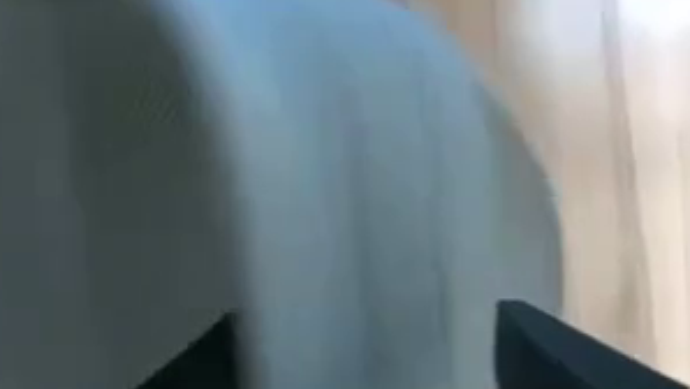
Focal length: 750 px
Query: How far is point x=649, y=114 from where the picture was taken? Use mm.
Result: 280mm
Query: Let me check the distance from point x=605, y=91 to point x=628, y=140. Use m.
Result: 0.024m
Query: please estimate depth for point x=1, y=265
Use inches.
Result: 4.7in
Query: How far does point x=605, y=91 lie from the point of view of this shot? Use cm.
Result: 25.7cm
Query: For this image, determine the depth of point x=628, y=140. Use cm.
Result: 27.0cm
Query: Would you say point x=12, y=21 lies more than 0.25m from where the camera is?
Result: no
